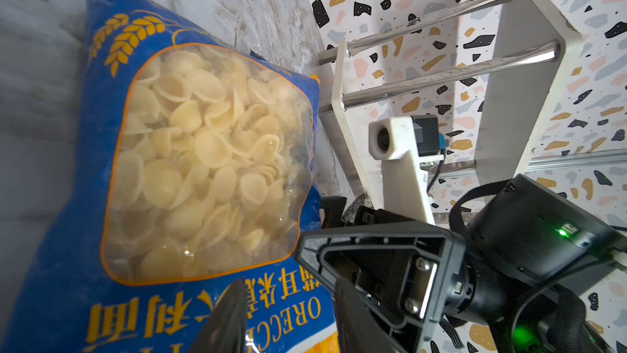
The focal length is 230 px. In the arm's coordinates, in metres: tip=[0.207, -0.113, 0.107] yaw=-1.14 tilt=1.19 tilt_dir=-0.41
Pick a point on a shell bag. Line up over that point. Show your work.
Shell bag: at (188, 212)
Spot straight below the gripper: (216, 285)
Gap right in the image ≈ -0.014 m
Gap up in the image ≈ 0.032 m
Image right, in the arm's axes = (cos(yaw), sin(yaw)) = (cos(-1.14), sin(-1.14)) = (0.418, -0.909)
Image up, in the arm's axes = (-sin(yaw), cos(yaw)) = (0.909, 0.418)
Move = gap right × image right + gap up × image up = -0.014 × (0.418, -0.909) + 0.032 × (0.909, 0.418) = (0.023, 0.026) m
Target = tip + move = (0.207, -0.113) + (0.023, 0.026) = (0.230, -0.087) m
Distance to move = √(0.023² + 0.026²) = 0.035 m
Already lined up (within 0.02 m)? 0.035 ≥ 0.02, so no
